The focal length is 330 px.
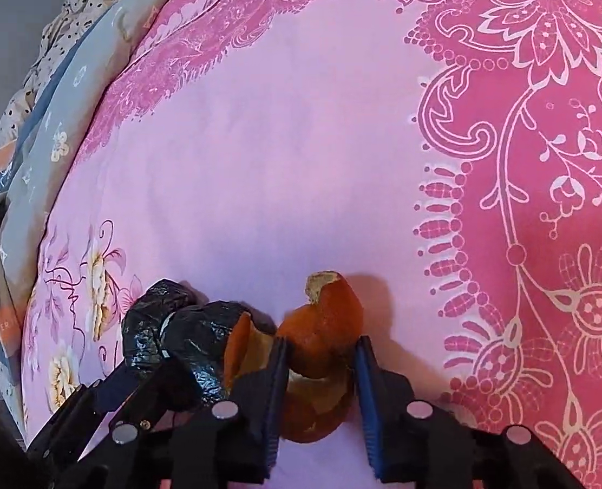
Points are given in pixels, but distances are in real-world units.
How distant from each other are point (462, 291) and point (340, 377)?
53mm

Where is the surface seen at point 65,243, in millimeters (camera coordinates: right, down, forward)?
(-302, -5, 348)

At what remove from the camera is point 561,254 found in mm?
84

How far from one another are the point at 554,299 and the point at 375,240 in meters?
0.071

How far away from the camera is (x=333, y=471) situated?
116mm

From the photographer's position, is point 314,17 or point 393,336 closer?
point 393,336

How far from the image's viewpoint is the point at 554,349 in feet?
0.261

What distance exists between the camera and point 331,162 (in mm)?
147

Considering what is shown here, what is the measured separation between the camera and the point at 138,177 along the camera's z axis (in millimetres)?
257

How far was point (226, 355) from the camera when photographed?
4.88 inches

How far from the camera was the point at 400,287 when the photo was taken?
0.117 m

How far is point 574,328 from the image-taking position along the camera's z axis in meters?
0.077

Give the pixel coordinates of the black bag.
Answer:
(179,338)

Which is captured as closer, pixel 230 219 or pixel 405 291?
pixel 405 291

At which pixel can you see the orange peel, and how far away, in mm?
[320,344], 112 mm

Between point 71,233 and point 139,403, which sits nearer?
point 139,403

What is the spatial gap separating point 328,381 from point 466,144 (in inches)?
4.02

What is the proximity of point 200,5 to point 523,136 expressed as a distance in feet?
1.231

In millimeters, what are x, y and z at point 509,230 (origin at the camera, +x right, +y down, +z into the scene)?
(70, -5, 97)
